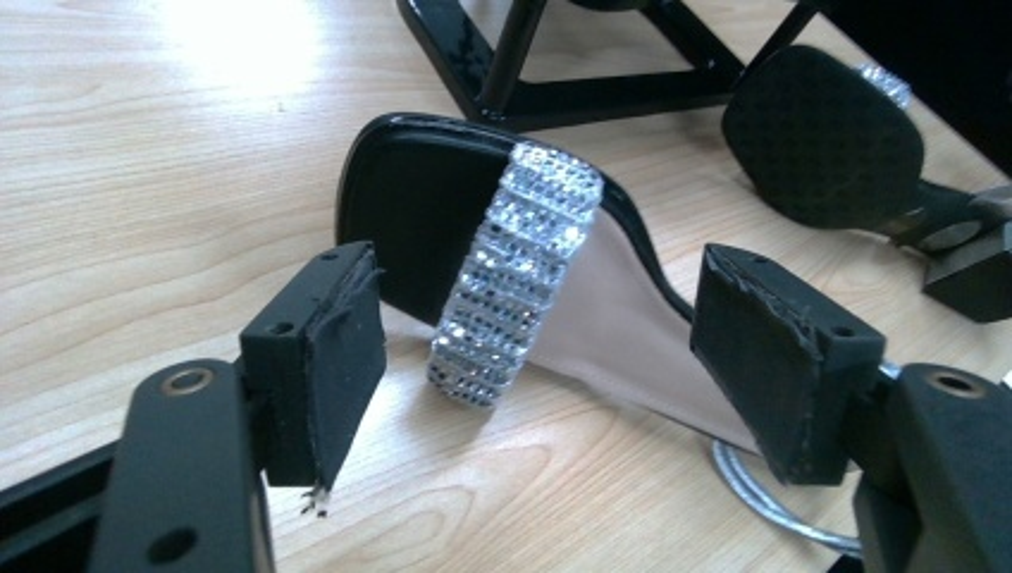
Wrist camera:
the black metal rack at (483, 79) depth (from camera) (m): 0.305
